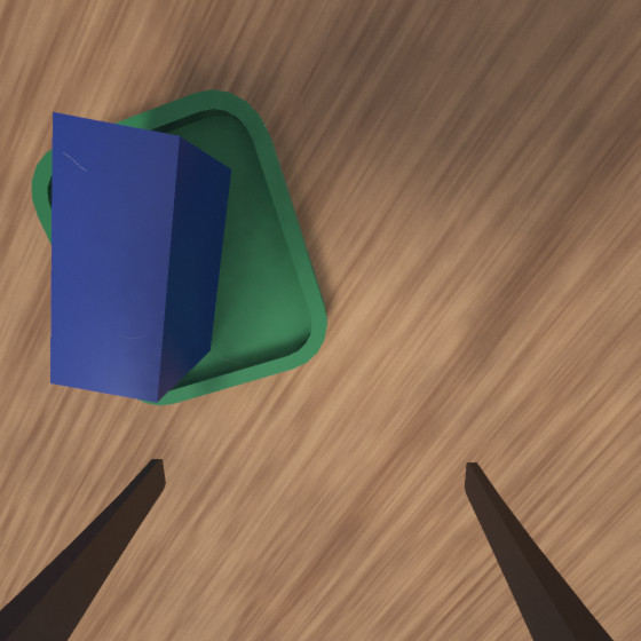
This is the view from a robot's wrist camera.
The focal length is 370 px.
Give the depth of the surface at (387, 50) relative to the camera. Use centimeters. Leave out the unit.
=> 12.9
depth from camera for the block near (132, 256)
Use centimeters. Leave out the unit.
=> 9.7
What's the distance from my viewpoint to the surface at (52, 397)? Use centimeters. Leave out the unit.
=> 16.4
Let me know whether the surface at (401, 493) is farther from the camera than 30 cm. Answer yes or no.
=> No.
